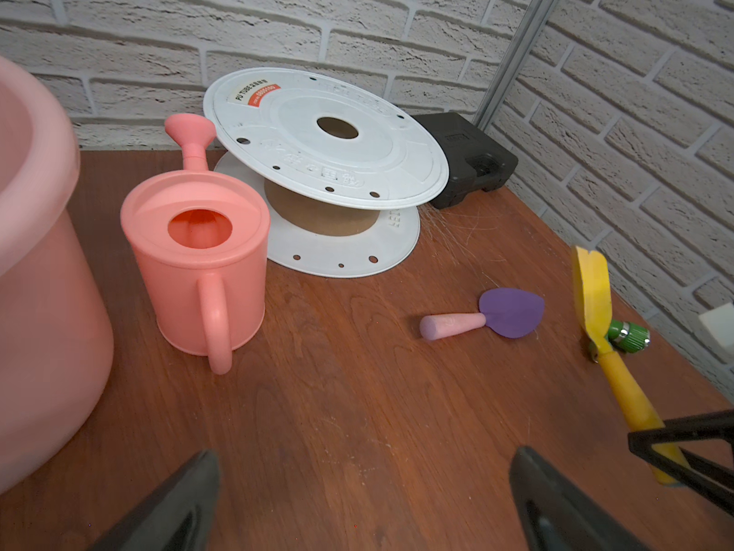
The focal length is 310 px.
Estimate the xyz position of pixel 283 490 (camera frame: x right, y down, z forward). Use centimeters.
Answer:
(-6.4, 15.4, 23.2)

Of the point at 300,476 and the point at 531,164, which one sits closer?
the point at 300,476

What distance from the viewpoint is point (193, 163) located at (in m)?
0.274

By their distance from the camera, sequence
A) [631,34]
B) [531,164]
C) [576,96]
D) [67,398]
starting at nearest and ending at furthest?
[67,398] < [631,34] < [576,96] < [531,164]

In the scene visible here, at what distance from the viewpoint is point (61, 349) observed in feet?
0.540

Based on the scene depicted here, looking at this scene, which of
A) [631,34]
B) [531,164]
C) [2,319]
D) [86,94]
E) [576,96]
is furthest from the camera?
[531,164]

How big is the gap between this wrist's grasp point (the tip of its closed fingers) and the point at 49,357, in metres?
0.177

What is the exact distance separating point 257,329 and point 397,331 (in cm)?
15.0

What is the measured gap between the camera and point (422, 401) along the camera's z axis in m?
0.310

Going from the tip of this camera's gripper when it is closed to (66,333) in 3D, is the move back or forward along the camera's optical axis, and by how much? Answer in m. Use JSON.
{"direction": "forward", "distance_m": 0.072}

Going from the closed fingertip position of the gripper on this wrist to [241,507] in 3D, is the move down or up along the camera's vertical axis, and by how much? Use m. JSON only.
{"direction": "down", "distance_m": 0.104}

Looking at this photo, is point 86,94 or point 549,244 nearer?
point 86,94

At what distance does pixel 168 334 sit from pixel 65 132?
16.8 centimetres

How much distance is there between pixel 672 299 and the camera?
51.9 cm

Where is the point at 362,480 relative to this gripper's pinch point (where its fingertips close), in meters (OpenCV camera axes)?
(-0.004, 0.105, 0.158)

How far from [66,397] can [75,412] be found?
2.2 centimetres

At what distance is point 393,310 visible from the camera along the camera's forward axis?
368mm

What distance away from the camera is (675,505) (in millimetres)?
322

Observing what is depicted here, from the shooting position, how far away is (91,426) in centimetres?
22.2

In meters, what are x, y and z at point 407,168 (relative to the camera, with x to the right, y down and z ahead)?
(0.048, -0.120, 0.376)

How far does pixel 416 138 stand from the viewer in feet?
1.432

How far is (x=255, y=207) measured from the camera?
0.235 meters

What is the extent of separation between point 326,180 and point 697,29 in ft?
1.904

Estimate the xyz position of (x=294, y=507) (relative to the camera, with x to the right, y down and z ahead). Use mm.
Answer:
(-54, 163, 228)

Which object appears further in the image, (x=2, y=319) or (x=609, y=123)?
(x=609, y=123)

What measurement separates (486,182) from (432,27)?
0.263m

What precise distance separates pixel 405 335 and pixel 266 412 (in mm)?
164
